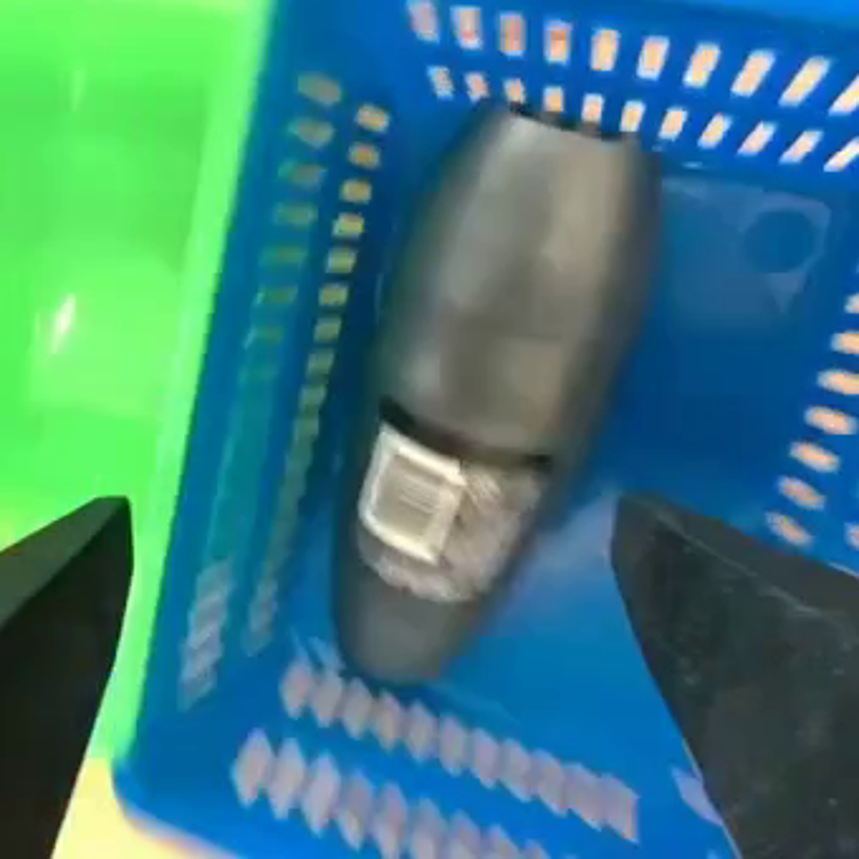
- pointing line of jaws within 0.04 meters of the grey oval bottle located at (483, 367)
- Yes
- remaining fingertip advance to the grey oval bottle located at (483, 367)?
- 40 millimeters
